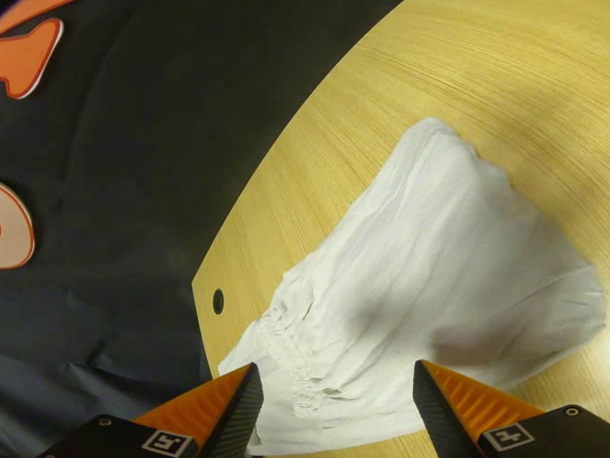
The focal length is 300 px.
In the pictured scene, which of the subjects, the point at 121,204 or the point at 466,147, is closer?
the point at 466,147

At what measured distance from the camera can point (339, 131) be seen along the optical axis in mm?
379

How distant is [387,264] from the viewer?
0.705 ft

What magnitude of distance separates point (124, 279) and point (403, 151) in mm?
627

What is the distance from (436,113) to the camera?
0.260m

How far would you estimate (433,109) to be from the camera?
264 millimetres

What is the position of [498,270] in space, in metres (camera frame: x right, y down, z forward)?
(0.117, 0.027, 0.149)

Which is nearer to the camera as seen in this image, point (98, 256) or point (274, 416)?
point (274, 416)

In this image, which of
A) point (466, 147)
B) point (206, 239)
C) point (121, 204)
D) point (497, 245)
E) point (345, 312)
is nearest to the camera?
point (497, 245)

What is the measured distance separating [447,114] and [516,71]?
9.6 cm

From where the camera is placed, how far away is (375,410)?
202 millimetres

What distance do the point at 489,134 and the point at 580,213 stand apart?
11.4 centimetres

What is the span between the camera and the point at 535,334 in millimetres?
127

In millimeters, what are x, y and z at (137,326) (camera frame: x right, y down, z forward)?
(-431, 270, 621)

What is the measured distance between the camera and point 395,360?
18.8cm

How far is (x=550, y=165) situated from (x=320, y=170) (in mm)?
284

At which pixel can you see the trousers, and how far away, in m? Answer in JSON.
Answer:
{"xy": [438, 274], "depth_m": 0.175}

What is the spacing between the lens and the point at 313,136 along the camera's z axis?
42.4cm
